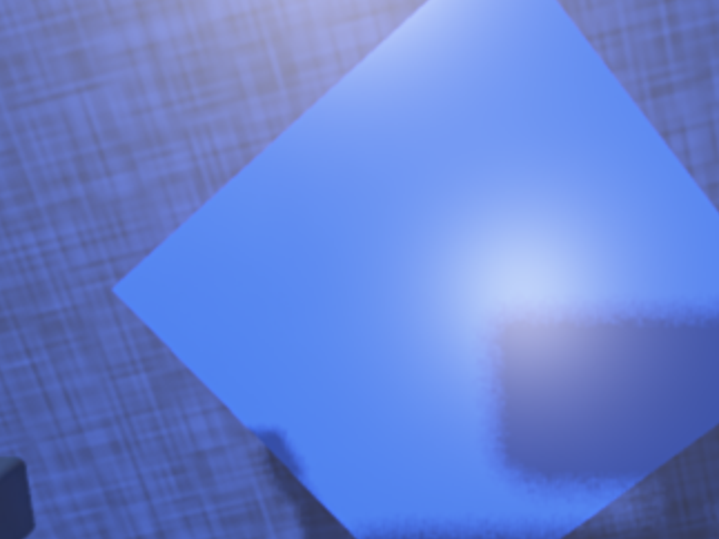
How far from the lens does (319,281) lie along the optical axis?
16.1 cm

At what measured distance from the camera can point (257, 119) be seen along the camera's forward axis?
165 mm

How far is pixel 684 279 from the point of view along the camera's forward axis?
0.149 m

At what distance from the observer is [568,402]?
0.158m

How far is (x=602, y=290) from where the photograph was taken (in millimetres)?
152

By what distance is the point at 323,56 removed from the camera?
6.30 inches

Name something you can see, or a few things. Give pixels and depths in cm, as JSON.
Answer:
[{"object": "tile", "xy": [470, 292], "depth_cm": 15.6}]

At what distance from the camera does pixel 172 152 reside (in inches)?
6.66

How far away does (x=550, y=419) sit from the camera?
0.160 m
